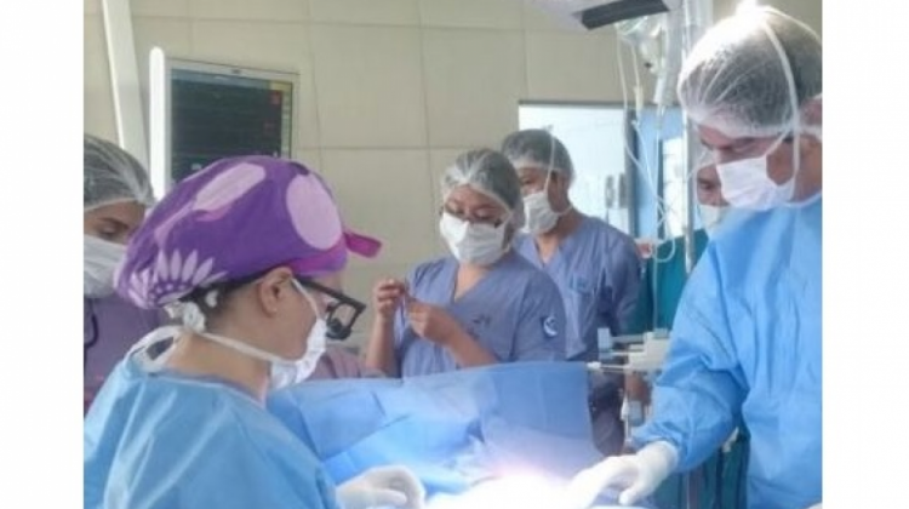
Quick check: width of the white hair net @ (753, 75), in m? Digits only.
0.21
